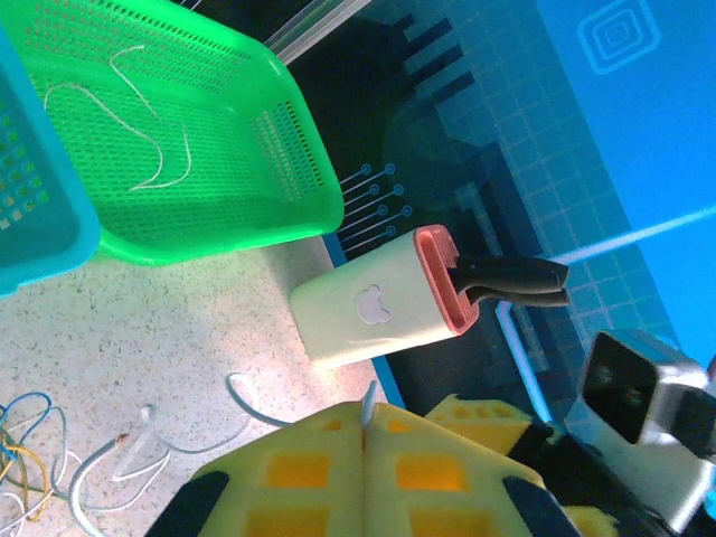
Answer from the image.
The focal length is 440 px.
Prompt: In this photo, does the spot at (20, 216) lie less than 200 millimeters from the point the shot was taken from? Yes or no?
Response: No.

Prompt: Depth reading at the spot at (402, 427) (millimetres)? Just the number.
Response: 79

Prompt: Please compare the spot at (214, 308) and the spot at (650, 446) and say which is nearer to the camera.
Response: spot at (650, 446)

Prompt: Which of these is closer to the viewer: the spot at (339, 112) or the spot at (615, 37)?
Response: spot at (615, 37)

Prompt: Is the spot at (684, 279) out past 800 millimeters from the camera? Yes or no?
Response: No.

Prompt: How much distance lies between the spot at (402, 427) and the spot at (615, 37), point to point (millimetres)? Just the number.
Response: 634

Prompt: need distance the spot at (20, 216) to the spot at (339, 112)
Give it in millimetres. Just the number.
Response: 537

